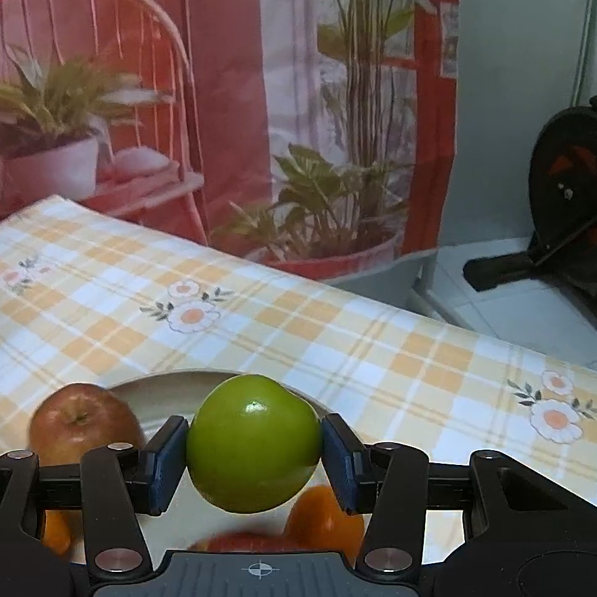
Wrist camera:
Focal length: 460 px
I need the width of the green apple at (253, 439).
3.8 cm
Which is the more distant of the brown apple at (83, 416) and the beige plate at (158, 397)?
the beige plate
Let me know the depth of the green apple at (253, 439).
12.3 cm
